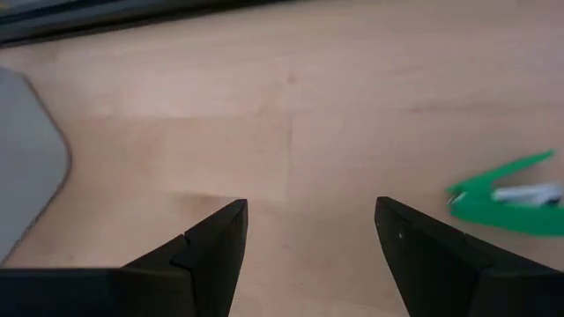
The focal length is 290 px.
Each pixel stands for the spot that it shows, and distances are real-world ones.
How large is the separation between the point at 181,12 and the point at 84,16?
0.079 m

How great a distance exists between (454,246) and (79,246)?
240 mm

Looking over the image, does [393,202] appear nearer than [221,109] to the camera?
Yes

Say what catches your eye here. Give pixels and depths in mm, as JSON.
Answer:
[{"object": "table", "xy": [308, 211], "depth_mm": 150}]

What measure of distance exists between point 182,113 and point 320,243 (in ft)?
0.383

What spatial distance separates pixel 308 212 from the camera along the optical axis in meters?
0.150

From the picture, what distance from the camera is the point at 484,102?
4.93 inches

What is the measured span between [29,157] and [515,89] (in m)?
0.293

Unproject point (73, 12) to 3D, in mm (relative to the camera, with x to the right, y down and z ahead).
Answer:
(-153, -107, 206)

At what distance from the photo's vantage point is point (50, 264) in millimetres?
217

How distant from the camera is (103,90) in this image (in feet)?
0.691

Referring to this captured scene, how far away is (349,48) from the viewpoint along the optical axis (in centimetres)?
14.8

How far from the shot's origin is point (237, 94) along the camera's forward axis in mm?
170

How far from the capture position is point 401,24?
13.9 cm

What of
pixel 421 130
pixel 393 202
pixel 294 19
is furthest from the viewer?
pixel 294 19

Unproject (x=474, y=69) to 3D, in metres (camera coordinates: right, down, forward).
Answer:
(0.086, -0.041, 0.127)

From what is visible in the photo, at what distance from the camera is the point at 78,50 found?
0.734ft

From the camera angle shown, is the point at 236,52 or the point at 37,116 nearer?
the point at 236,52
